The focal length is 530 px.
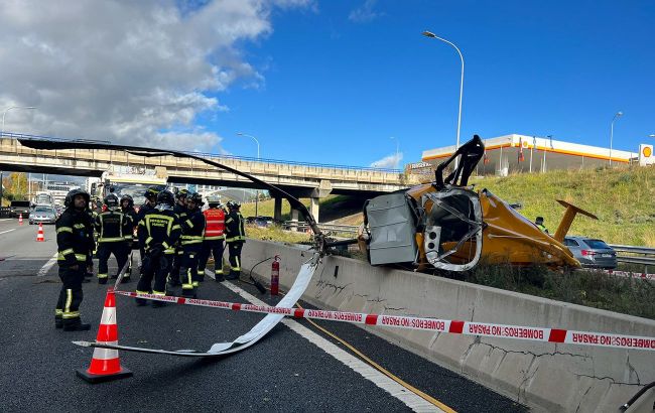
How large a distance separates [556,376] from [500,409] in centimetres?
50

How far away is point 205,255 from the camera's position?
437 inches

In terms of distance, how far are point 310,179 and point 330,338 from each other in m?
44.0

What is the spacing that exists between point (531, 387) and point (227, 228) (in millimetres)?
8380

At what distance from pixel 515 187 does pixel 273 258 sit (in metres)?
32.0

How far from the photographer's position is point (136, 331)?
21.1ft

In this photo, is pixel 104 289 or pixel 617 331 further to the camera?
pixel 104 289

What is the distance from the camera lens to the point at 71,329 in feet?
21.0

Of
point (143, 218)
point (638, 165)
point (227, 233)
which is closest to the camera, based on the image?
point (143, 218)

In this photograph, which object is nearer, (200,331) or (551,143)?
(200,331)

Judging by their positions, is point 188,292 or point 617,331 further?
point 188,292

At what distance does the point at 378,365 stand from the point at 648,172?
34514 millimetres

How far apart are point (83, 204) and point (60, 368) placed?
2500 mm

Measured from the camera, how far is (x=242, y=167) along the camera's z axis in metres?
47.5

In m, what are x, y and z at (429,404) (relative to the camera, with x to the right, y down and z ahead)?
(0.81, 1.56, 4.16)

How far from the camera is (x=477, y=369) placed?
4.77 m

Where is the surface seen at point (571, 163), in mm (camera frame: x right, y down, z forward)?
(24608, -4313, 53219)

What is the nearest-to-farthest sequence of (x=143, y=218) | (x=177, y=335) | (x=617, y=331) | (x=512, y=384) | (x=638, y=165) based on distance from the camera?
(x=617, y=331)
(x=512, y=384)
(x=177, y=335)
(x=143, y=218)
(x=638, y=165)

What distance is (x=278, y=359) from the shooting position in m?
5.41

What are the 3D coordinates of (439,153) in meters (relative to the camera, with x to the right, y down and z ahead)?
(11.24, -5.29, 52.84)

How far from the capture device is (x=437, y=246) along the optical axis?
6.69 metres

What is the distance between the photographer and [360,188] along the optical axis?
52.1 metres

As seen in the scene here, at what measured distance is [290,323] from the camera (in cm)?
698
